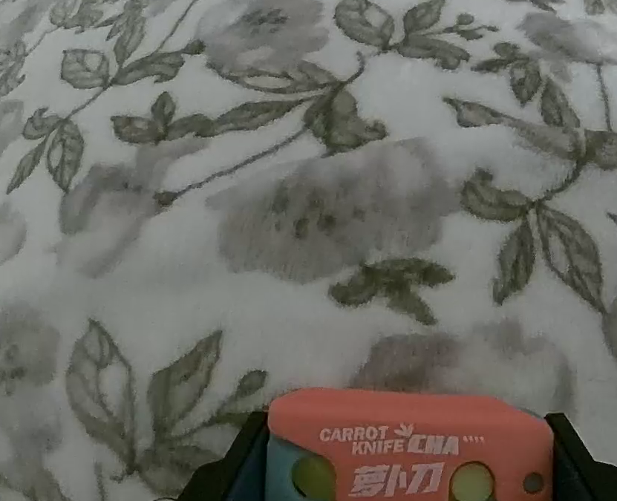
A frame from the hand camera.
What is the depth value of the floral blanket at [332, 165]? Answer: About 15 cm
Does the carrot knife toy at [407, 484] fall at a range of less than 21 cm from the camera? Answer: Yes
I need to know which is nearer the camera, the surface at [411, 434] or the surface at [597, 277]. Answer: The surface at [411, 434]
